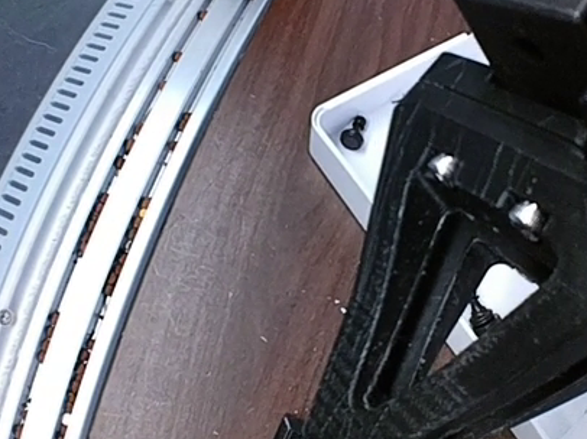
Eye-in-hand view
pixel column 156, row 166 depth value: 0.32 m.
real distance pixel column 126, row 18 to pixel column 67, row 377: 0.27 m.
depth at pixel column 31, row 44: 0.35 m.
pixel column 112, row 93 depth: 0.33 m.
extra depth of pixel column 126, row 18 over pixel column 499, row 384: 0.28 m.
